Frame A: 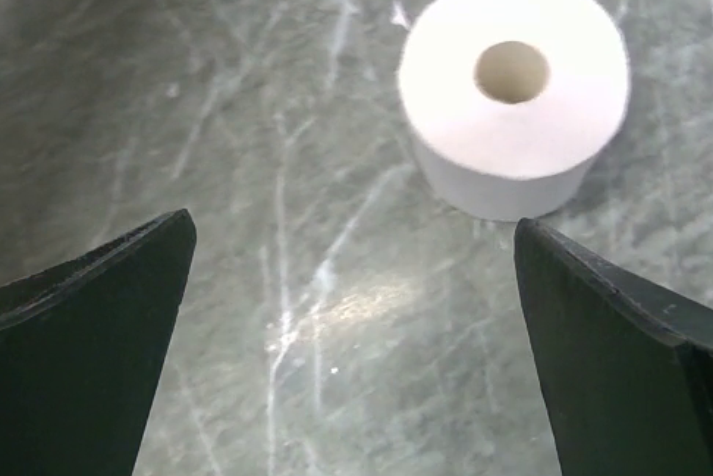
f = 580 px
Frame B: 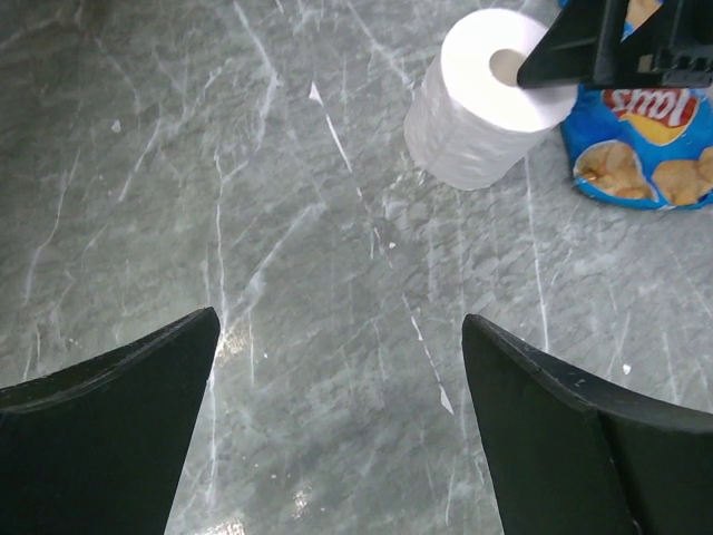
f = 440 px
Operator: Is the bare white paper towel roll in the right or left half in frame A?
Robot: right
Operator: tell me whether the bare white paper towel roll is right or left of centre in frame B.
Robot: right
